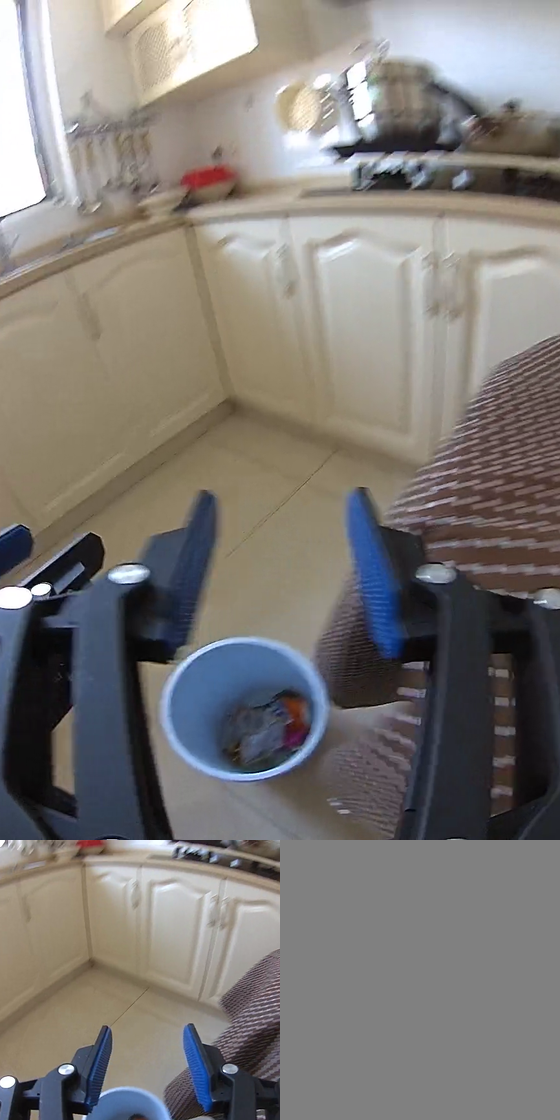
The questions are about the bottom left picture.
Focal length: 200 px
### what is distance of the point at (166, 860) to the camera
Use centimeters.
80.8 centimeters

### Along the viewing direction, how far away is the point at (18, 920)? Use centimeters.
86.7 centimeters

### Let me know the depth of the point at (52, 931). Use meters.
1.092 meters

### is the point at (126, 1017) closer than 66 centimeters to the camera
No

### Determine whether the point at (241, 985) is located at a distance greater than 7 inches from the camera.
Yes

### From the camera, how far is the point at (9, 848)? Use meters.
1.041 meters

